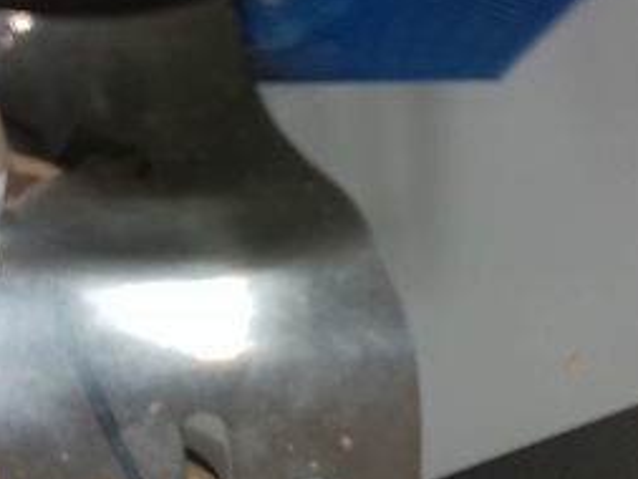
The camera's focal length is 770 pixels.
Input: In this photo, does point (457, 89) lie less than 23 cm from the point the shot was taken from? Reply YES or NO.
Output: YES
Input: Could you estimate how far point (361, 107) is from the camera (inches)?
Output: The camera is 6.6 in from point (361, 107).
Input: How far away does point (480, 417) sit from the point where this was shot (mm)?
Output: Roughly 259 mm from the viewpoint.
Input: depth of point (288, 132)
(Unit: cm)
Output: 17.0 cm.
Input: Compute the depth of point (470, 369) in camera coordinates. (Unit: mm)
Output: It's 240 mm away.
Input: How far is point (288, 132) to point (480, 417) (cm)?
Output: Looks like 13.6 cm.
